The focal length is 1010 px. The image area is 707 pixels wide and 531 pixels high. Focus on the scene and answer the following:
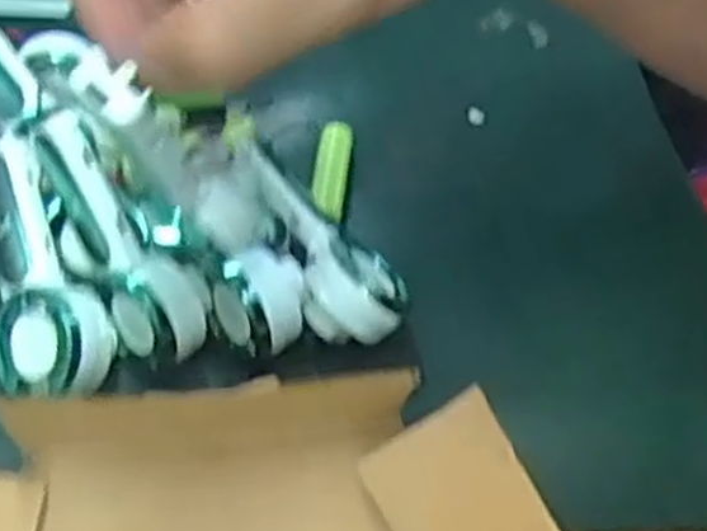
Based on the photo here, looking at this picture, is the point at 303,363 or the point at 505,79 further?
the point at 505,79

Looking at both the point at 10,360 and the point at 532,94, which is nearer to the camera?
the point at 10,360

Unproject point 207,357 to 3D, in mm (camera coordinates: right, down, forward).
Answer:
(-52, 33, 366)

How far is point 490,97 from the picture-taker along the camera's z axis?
46.2 cm

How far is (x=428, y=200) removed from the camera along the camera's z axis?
17.34 inches

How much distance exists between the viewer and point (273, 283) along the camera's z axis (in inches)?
14.14

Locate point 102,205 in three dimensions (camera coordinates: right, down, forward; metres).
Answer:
(-0.086, -0.021, 0.350)

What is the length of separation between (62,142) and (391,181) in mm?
145

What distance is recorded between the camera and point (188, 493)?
326 mm

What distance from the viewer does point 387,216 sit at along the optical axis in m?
0.433

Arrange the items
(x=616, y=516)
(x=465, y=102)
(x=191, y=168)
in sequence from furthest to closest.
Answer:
(x=465, y=102)
(x=616, y=516)
(x=191, y=168)

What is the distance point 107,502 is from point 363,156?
18.3cm

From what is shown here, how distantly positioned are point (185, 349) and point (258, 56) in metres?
0.139

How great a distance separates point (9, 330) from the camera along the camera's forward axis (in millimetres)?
355

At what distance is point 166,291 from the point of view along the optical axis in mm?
351

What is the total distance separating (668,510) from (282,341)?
0.149m

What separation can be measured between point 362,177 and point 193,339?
0.369ft

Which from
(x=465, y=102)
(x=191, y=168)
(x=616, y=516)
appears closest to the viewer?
(x=191, y=168)

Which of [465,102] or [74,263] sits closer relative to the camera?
[74,263]

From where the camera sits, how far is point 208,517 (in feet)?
1.061

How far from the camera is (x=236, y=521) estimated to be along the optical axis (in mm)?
324

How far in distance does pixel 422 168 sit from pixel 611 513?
0.565 feet

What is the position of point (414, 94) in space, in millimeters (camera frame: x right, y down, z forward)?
(27, -76, 452)
